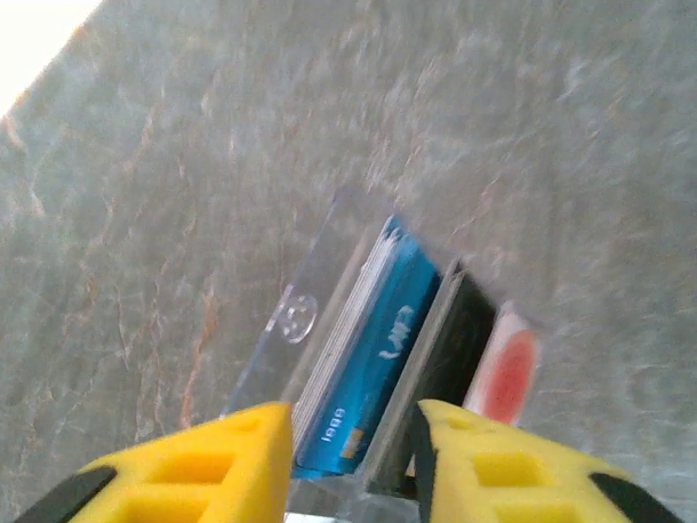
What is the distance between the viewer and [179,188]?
298 mm

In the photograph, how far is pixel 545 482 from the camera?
68 millimetres

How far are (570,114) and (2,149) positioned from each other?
403 millimetres

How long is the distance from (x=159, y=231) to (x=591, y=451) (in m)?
0.273

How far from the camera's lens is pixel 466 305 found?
0.593 ft

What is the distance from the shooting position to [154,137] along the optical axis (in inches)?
12.43

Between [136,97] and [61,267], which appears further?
[136,97]

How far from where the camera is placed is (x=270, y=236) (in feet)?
0.903

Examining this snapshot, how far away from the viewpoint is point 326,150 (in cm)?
28.8

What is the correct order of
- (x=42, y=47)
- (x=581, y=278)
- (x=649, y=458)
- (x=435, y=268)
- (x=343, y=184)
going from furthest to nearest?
1. (x=42, y=47)
2. (x=343, y=184)
3. (x=581, y=278)
4. (x=649, y=458)
5. (x=435, y=268)

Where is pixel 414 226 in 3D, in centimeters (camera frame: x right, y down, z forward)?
(3.8, -2.0, 26.2)

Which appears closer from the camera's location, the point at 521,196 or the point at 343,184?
the point at 521,196

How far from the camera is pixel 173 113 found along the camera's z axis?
320 mm

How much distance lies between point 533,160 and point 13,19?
0.387 metres

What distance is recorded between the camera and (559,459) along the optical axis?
0.068 m

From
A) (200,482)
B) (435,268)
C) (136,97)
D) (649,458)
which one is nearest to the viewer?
(200,482)

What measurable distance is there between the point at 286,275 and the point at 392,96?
136 millimetres

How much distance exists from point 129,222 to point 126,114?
89mm

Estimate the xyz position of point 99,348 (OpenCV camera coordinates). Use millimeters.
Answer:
(-151, 53, 271)

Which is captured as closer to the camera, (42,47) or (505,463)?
(505,463)

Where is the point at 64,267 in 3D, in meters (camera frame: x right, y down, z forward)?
(-0.188, 0.004, 0.293)

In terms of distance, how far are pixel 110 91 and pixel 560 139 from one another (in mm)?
320

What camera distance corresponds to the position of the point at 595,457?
21.0cm
